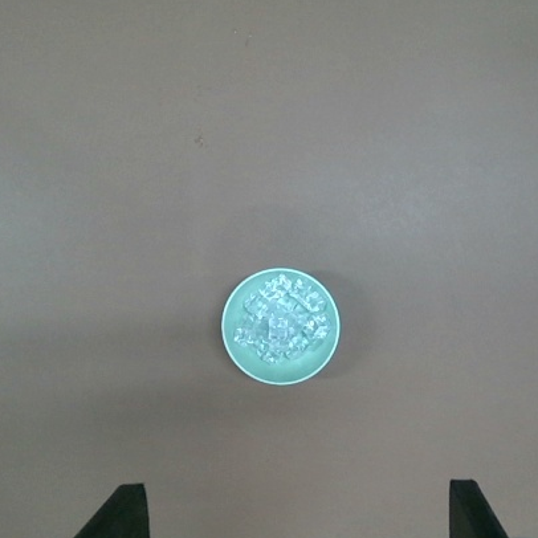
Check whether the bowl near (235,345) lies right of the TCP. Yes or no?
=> No
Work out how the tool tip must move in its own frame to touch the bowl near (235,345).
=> 99 mm left, 39 mm down and 436 mm forward
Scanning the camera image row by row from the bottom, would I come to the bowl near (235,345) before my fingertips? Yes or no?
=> No
